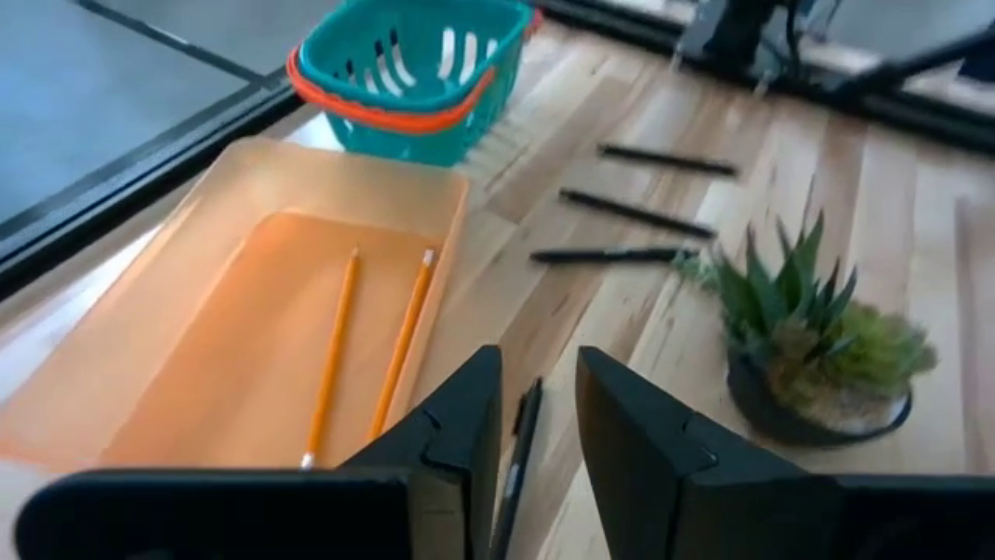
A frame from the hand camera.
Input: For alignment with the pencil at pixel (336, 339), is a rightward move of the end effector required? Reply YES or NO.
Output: NO
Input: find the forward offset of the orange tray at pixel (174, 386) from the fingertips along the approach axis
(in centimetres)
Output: 18.5
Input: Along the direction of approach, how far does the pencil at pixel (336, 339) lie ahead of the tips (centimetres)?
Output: 22.0
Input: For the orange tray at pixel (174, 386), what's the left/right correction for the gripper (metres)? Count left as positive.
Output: 0.223
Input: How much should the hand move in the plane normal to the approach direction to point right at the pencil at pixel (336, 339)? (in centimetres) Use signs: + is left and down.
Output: (12.6, 10.1)
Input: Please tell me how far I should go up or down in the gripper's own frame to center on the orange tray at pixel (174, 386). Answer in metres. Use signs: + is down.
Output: 0.118
